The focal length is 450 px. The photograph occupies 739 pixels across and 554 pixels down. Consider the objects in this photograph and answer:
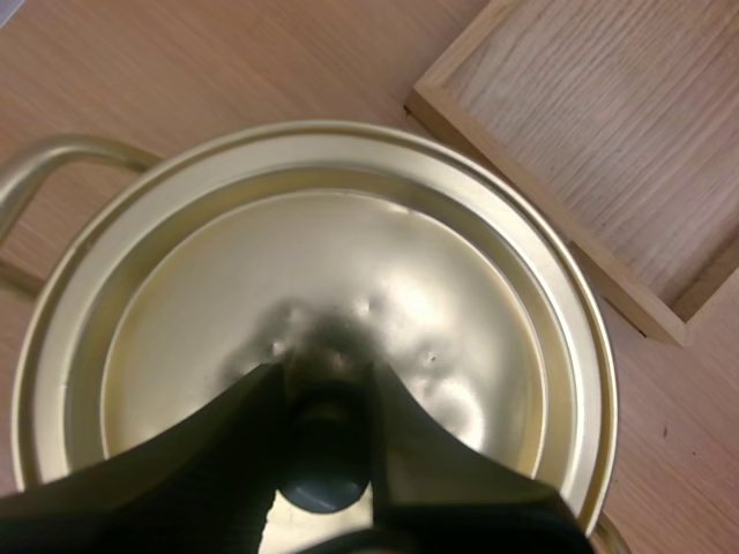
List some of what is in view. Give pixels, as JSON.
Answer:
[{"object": "small dark knob", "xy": [326, 406]}]

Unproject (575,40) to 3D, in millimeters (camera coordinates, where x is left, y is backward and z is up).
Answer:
(-86, -194, 102)

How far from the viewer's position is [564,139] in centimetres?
19.7

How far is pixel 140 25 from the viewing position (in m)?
0.191

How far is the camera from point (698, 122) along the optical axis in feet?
0.656

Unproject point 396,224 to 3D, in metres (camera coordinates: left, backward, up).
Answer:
(-0.006, -0.140, 0.016)

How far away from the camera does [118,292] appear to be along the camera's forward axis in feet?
0.443

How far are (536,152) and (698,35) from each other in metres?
0.089

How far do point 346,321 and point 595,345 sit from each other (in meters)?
0.077

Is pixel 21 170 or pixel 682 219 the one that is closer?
pixel 21 170

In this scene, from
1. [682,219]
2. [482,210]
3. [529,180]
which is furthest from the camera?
[682,219]

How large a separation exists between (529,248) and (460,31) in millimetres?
120

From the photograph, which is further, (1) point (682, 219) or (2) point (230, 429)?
(1) point (682, 219)

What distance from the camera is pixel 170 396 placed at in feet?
0.459

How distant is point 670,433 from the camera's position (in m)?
0.219

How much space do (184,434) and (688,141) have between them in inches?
9.05

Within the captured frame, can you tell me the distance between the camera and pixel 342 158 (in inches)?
5.28

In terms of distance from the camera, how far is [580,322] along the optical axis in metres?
0.137
